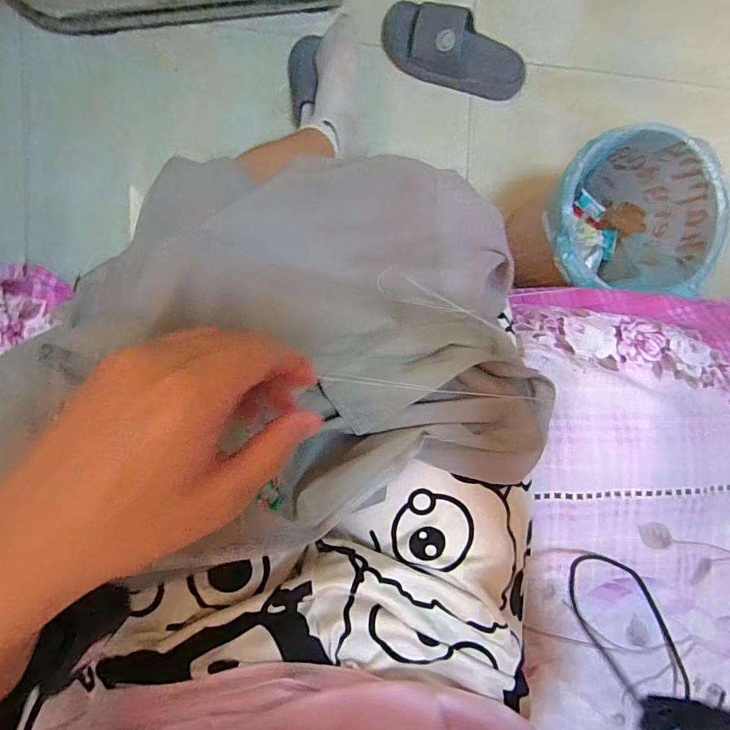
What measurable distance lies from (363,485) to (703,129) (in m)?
1.13

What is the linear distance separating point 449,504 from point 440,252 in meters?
0.19

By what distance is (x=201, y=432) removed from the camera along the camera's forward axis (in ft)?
0.57

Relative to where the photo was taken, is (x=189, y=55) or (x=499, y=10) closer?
(x=189, y=55)

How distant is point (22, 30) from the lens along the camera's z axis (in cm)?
77.5

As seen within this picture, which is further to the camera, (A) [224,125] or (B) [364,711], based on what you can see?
(A) [224,125]

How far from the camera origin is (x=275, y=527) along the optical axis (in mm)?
327

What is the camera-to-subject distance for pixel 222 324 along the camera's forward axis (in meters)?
0.30

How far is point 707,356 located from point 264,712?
0.55 metres

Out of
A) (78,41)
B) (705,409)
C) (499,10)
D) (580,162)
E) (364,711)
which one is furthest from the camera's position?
(499,10)

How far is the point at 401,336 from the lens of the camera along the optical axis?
13.21 inches

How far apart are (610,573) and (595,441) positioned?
0.491 feet

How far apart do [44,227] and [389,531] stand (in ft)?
2.70

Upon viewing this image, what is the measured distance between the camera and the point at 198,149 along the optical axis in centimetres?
85.3

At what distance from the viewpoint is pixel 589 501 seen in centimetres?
48.4

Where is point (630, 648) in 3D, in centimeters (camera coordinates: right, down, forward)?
(29.5, 31.5, 50.7)

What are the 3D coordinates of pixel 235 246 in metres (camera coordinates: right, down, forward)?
(-0.087, -0.079, 0.309)

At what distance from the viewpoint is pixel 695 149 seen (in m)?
0.67

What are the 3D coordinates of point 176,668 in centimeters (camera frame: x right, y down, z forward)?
(-13.2, 21.3, 32.1)

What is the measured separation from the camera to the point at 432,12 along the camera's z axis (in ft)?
2.55

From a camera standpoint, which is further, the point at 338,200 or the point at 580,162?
the point at 580,162

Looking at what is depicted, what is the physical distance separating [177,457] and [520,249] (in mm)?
897

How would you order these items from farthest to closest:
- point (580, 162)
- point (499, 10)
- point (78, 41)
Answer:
point (499, 10)
point (78, 41)
point (580, 162)
